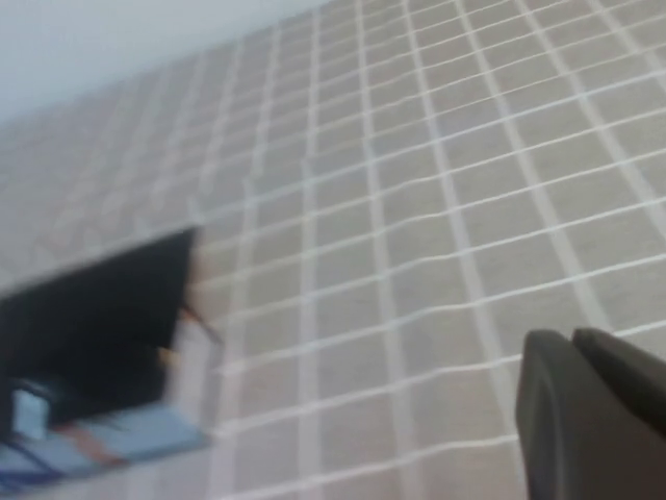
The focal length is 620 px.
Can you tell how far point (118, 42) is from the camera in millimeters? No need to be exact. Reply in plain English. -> I'd estimate 697 mm.
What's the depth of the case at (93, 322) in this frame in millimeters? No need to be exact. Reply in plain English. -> That's 363 mm.
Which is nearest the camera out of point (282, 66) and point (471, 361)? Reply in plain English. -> The nearer one is point (471, 361).
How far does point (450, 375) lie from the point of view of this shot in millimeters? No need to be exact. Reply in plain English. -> It's roughly 281 mm from the lens.
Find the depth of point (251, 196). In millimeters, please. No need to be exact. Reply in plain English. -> Roughly 446 mm.
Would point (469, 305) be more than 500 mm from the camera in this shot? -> Nope.
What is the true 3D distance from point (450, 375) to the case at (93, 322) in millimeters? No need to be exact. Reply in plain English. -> roughly 207 mm
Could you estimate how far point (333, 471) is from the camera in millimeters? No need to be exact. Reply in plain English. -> 270 mm or so.
